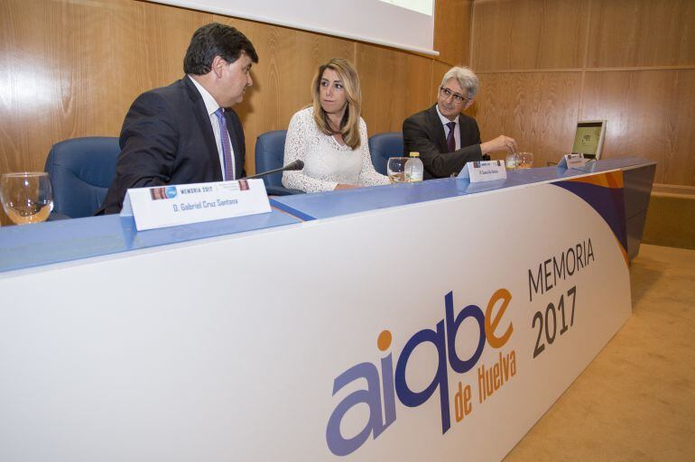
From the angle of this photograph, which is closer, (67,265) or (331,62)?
(67,265)

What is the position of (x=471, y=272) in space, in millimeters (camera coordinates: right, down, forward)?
(326, 108, 1193)

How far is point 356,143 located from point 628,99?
3576 millimetres

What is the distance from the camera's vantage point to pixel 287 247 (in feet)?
2.50

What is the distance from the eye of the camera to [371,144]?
2.79 meters

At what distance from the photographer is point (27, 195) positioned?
0.90 meters

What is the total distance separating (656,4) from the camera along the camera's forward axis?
425 cm

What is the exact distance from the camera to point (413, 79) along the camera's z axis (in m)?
4.06

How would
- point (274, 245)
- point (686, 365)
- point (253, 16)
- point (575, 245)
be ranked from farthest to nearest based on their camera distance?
1. point (253, 16)
2. point (686, 365)
3. point (575, 245)
4. point (274, 245)

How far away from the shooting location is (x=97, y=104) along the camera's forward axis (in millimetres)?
2232

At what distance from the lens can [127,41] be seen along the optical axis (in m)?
2.28

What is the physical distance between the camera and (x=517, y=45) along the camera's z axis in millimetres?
4930

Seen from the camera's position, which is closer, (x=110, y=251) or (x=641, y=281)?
(x=110, y=251)

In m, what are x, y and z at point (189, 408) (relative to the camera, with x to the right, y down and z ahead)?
(-0.22, 0.25, 0.64)

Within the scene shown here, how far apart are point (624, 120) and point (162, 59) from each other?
4327 millimetres

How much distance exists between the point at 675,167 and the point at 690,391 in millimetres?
3362

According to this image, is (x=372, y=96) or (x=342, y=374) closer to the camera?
(x=342, y=374)

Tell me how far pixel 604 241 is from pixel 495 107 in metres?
3.48

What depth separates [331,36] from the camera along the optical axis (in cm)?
324

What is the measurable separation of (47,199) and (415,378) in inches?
34.3

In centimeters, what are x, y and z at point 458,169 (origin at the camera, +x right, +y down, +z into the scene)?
(58, -32, 238)

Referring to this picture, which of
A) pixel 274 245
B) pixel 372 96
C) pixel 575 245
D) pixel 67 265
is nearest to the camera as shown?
pixel 67 265

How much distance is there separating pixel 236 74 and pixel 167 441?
1.30 m
